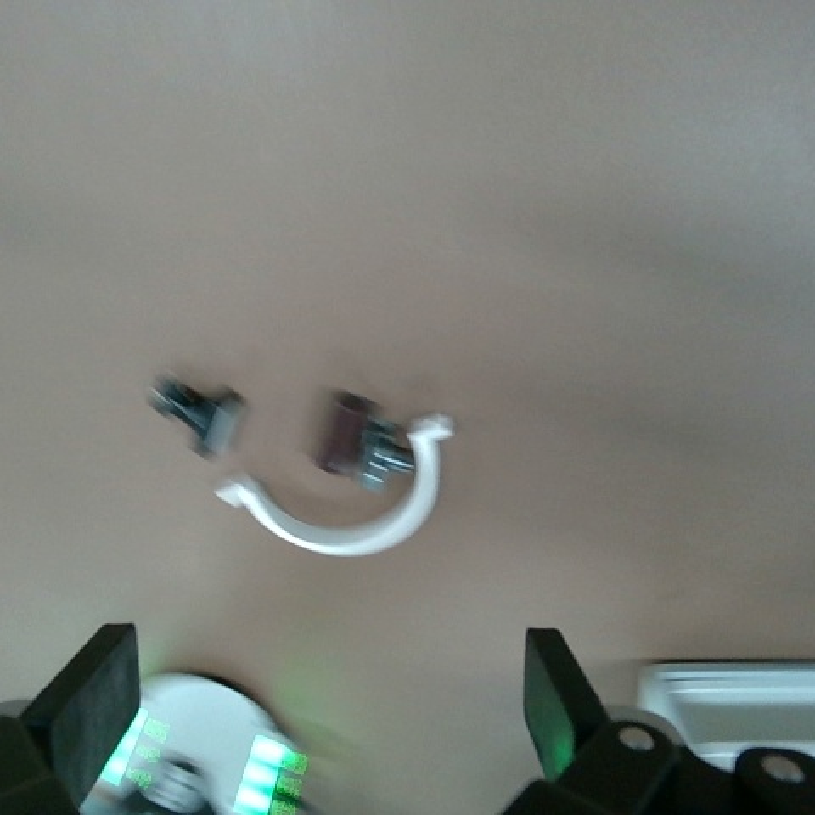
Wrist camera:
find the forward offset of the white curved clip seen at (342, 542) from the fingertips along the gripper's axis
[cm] about 39.8cm
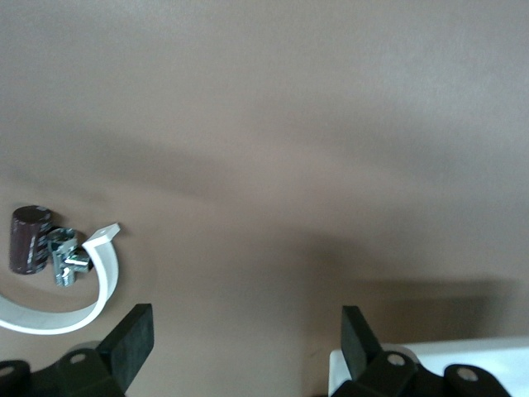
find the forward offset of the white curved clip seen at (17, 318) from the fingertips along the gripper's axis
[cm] about 16.9cm
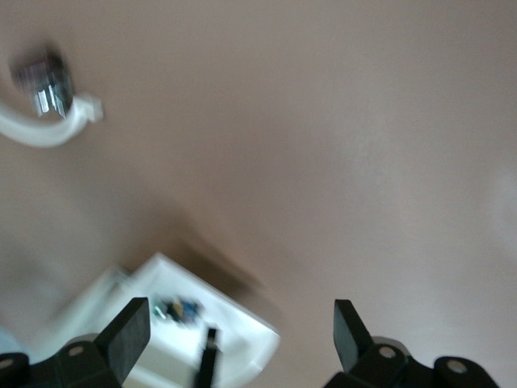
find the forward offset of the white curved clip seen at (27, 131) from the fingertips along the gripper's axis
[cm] about 28.6cm
